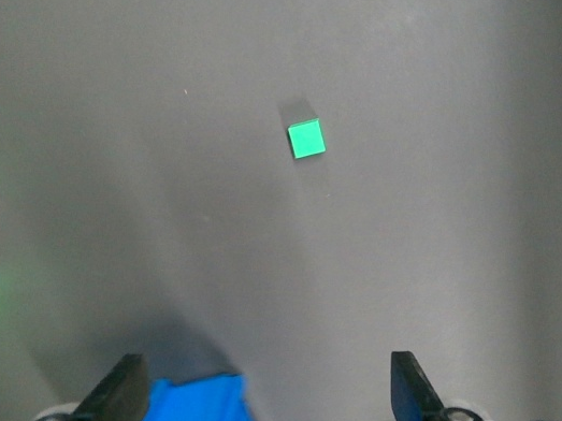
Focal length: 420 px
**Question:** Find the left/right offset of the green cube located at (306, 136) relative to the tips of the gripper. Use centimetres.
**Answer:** 2.1 centimetres to the right

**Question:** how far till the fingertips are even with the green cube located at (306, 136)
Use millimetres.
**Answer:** 321 millimetres

